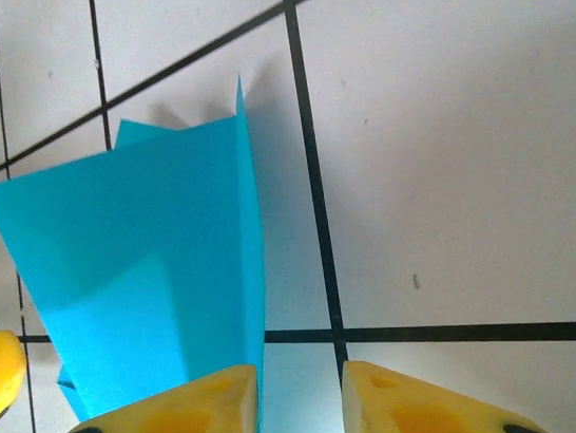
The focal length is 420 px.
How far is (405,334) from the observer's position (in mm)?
107

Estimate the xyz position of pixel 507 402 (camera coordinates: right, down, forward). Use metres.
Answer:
(0.051, 0.043, 0.093)

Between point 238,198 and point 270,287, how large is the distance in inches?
1.19

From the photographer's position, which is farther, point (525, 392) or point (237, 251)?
point (237, 251)

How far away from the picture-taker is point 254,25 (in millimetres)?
136

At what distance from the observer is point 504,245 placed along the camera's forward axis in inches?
3.71

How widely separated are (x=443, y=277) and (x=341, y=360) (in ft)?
0.126

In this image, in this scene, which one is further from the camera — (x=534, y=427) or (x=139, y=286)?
(x=139, y=286)

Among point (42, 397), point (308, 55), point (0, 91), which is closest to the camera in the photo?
point (308, 55)

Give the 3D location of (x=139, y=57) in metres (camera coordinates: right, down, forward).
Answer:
(-0.060, -0.064, 0.169)

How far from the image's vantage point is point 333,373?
0.391 ft

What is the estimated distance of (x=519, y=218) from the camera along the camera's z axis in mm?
93

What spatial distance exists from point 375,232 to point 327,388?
0.158ft

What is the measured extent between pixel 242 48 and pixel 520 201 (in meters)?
0.097

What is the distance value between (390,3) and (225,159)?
6.2cm

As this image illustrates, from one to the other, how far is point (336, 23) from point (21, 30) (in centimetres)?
19.7

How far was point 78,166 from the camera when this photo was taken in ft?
0.424

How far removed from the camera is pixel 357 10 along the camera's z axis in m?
0.115

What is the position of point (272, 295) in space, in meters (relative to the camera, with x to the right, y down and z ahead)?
(-0.005, 0.025, 0.131)

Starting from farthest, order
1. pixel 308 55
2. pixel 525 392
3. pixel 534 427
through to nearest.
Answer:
pixel 308 55, pixel 525 392, pixel 534 427

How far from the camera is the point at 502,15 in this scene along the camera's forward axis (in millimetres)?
95

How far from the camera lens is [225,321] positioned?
0.129 m

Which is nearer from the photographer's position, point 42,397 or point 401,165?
point 401,165
